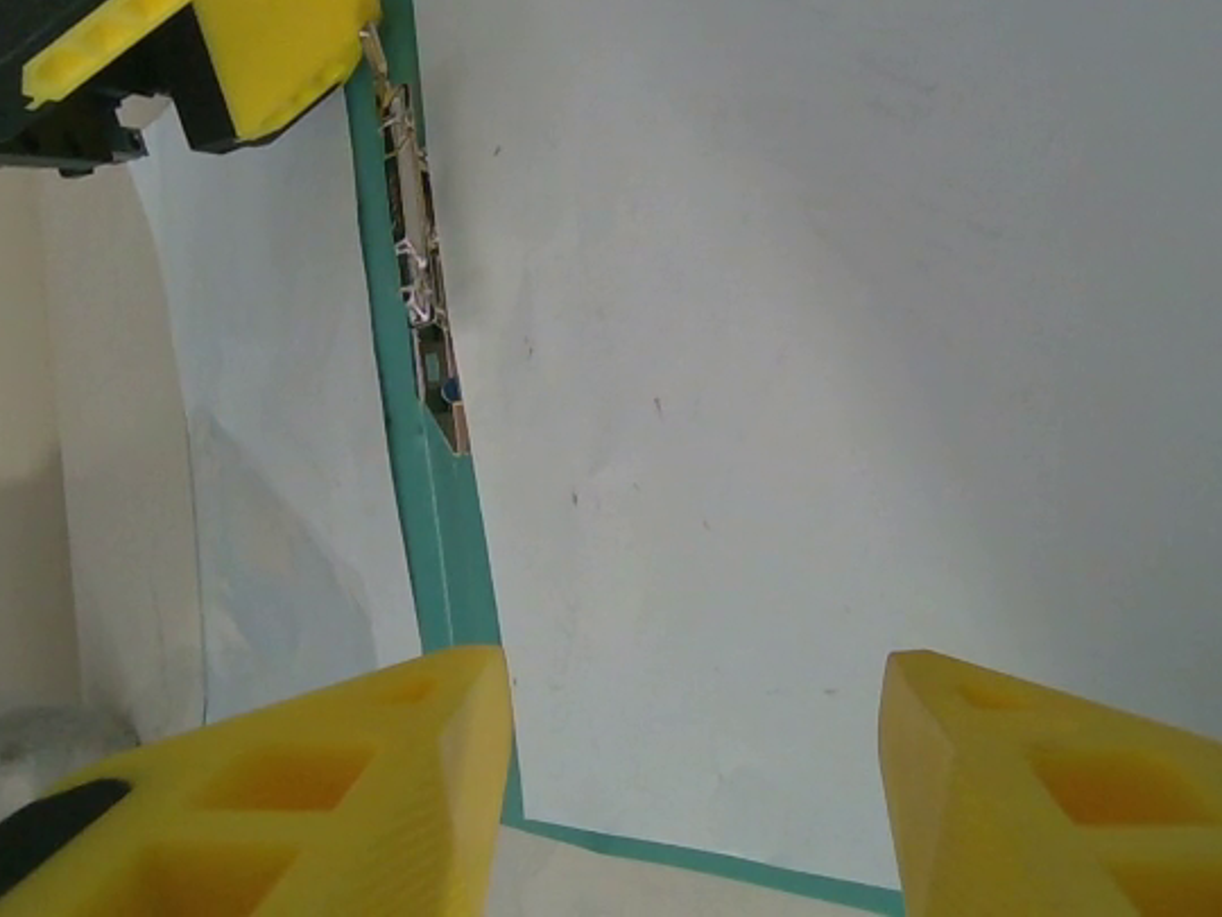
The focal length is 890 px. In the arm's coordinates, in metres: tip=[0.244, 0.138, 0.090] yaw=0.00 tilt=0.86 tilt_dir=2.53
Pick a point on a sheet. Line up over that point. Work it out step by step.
Sheet: at (931, 270)
Going straight down, the gripper lands at: (1017, 566)
Offset right in the image ≈ -0.016 m
Offset up in the image ≈ 0.052 m
Image right, in the arm's axes = (cos(yaw), sin(yaw)) = (cos(0.00), sin(0.00)) = (1.000, 0.000)
Image up, in the arm's axes = (-sin(yaw), cos(yaw)) = (0.000, 1.000)
Move = offset right × image right + offset up × image up = -0.016 × (1.000, 0.000) + 0.052 × (0.000, 1.000) = (-0.016, 0.052) m
Target = tip + move = (0.244, 0.138) + (-0.016, 0.052) = (0.228, 0.190) m
Distance to move = √((-0.016)² + 0.052²) = 0.054 m
Already lined up (within 0.02 m)? 0.054 ≥ 0.02, so no
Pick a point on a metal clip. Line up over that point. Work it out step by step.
Metal clip: at (408, 180)
Going straight down, the gripper lands at: (1017, 566)
Offset right in the image ≈ -0.176 m
Offset up in the image ≈ 0.087 m
Image right, in the arm's axes = (cos(yaw), sin(yaw)) = (cos(0.00), sin(0.00)) = (1.000, 0.000)
Image up, in the arm's axes = (-sin(yaw), cos(yaw)) = (0.000, 1.000)
Move = offset right × image right + offset up × image up = -0.176 × (1.000, 0.000) + 0.087 × (0.000, 1.000) = (-0.176, 0.087) m
Target = tip + move = (0.244, 0.138) + (-0.176, 0.087) = (0.068, 0.225) m
Distance to move = √((-0.176)² + 0.087²) = 0.196 m
Already lined up (within 0.02 m)? 0.196 ≥ 0.02, so no
